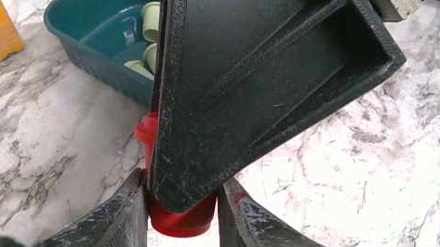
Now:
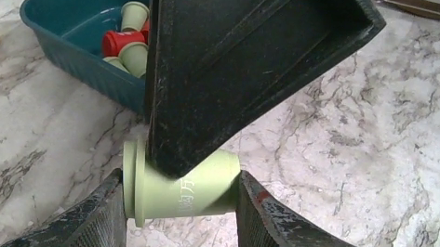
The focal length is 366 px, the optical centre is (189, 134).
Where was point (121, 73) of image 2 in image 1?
[143, 79]
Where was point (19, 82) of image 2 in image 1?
[46, 86]
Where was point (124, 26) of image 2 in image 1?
[145, 27]
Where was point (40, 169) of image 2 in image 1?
[72, 173]
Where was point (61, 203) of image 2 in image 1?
[94, 206]
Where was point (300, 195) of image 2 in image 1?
[322, 194]
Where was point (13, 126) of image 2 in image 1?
[44, 131]
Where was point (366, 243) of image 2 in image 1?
[389, 241]
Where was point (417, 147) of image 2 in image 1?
out of view
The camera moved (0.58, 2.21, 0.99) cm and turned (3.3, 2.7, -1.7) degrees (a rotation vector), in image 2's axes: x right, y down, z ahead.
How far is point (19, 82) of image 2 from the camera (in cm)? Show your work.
In image 1: (46, 86)
Lens distortion: small
With the camera's turn undone = (46, 86) rotated by (-3.3, -2.7, 1.7) degrees = (28, 102)
Parallax in y = 102 − 82 = 20 px
Pixels from centre = 102 − 134 = -32 px
Depth = (focal length × move down − pixels from centre × move ahead) / parallax = (366 × 2.21 − (-32) × 0.99) / 20 = (808.86 − (-31.68)) / 20 = 840.54 / 20 = 42.0 cm
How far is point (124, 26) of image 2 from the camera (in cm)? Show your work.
In image 1: (145, 27)
Lens distortion: small
With the camera's turn undone = (145, 27) rotated by (-3.3, -2.7, 1.7) degrees = (131, 47)
Parallax in y = 47 − 26 = 21 px
Pixels from centre = 47 − 134 = -87 px
Depth = (focal length × move down − pixels from centre × move ahead) / parallax = (366 × 2.21 − (-87) × 0.99) / 21 = (808.86 − (-86.13)) / 21 = 894.99 / 21 = 42.6 cm
